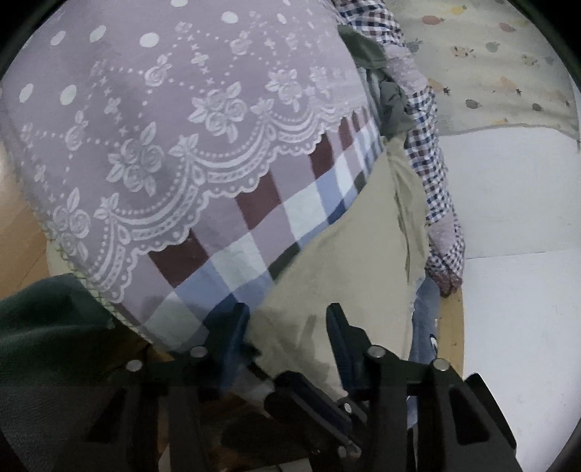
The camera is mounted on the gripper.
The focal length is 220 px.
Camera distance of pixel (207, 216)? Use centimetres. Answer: ~9.0 cm.
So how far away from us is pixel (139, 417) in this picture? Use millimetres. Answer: ~44 mm.
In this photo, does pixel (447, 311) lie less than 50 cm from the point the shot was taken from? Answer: No.
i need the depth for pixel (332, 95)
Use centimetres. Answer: ~13.8 cm.
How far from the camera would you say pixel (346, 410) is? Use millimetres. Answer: ~89 mm.
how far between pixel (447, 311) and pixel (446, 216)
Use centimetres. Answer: ~69.5 cm.
